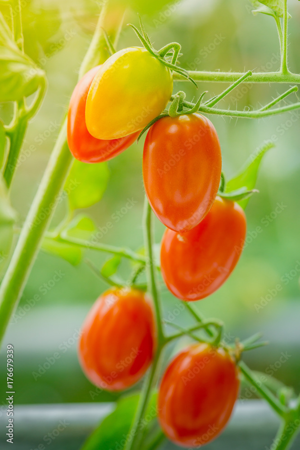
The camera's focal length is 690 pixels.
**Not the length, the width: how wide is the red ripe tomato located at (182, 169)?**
About 2.6 centimeters across.

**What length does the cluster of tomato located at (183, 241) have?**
Probably 15.5 centimeters.

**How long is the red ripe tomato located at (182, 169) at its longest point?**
About 4.0 centimeters, I think.

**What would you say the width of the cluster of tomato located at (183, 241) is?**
Best guess: 6.4 centimeters.

